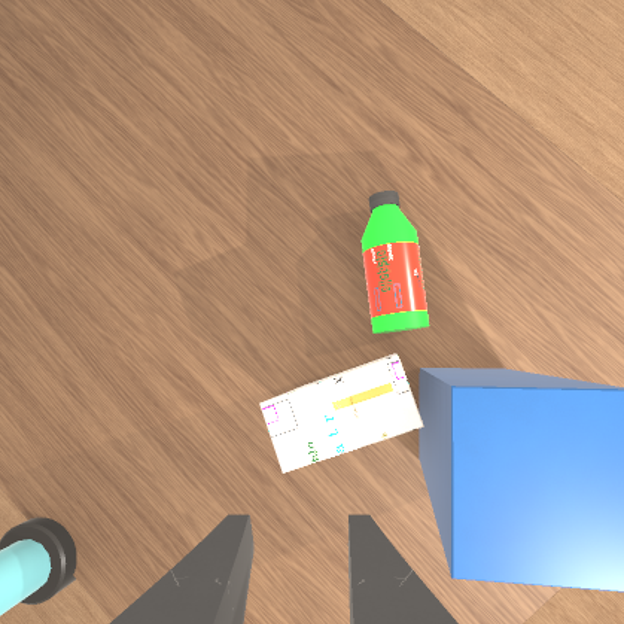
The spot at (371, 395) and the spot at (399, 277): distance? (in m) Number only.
0.146
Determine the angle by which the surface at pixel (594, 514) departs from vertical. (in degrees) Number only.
90
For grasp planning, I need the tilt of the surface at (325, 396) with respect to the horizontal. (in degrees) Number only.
0
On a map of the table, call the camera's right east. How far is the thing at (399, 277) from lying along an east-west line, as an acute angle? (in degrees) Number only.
83
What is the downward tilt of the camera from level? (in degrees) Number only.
78
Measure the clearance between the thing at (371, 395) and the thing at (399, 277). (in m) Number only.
0.022
